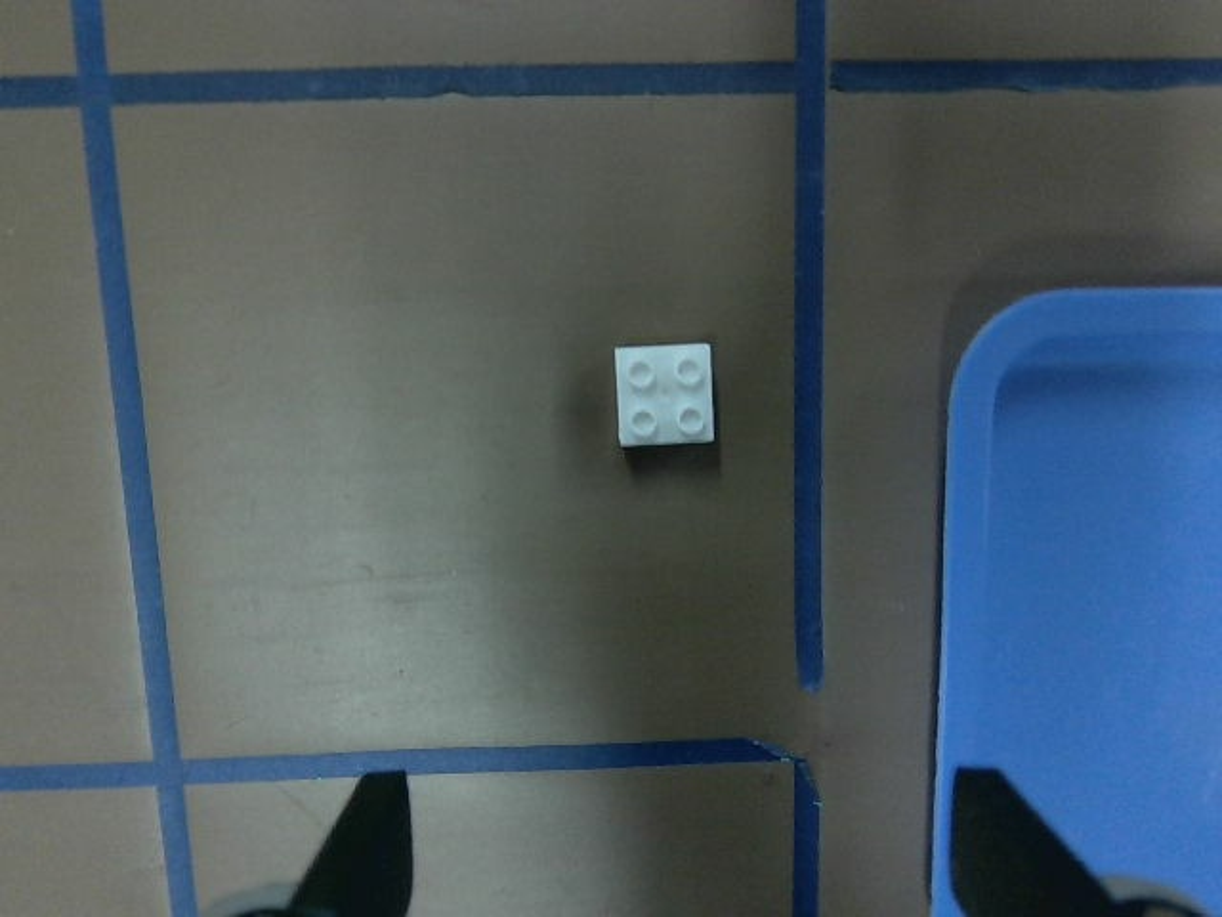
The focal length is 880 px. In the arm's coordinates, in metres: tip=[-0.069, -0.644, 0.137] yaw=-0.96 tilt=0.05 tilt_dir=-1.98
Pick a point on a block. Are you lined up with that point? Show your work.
Block: pixel (663, 383)
Spot straight below the gripper: (639, 559)
Offset right in the picture ~ 0.008 m
Offset up in the picture ~ 0.063 m
Picture right, in the arm's axes = (cos(yaw), sin(yaw)) = (cos(-0.96), sin(-0.96)) = (0.574, -0.819)
Picture up, in the arm's axes = (-sin(yaw), cos(yaw)) = (0.819, 0.574)
Move = offset right * picture right + offset up * picture up = 0.008 * (0.574, -0.819) + 0.063 * (0.819, 0.574) = (0.056, 0.030) m
Goal = tip + move = (-0.069, -0.644) + (0.056, 0.030) = (-0.013, -0.614) m
Length of the move = sqrt(0.056**2 + 0.030**2) = 0.064 m
Lined up (within 0.02 m)? 0.064 >= 0.02, so no
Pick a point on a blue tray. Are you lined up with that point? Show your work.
Blue tray: pixel (1079, 686)
Spot straight below the gripper: (639, 559)
Offset right in the picture ~ 0.157 m
Offset up in the picture ~ -0.048 m
Picture right, in the arm's axes = (cos(yaw), sin(yaw)) = (cos(-0.96), sin(-0.96)) = (0.574, -0.819)
Picture up, in the arm's axes = (-sin(yaw), cos(yaw)) = (0.819, 0.574)
Move = offset right * picture right + offset up * picture up = 0.157 * (0.574, -0.819) + (-0.048) * (0.819, 0.574) = (0.051, -0.156) m
Goal = tip + move = (-0.069, -0.644) + (0.051, -0.156) = (-0.018, -0.800) m
Length of the move = sqrt(0.051**2 + (-0.156)**2) = 0.164 m
Lined up (within 0.02 m)? 0.164 >= 0.02, so no
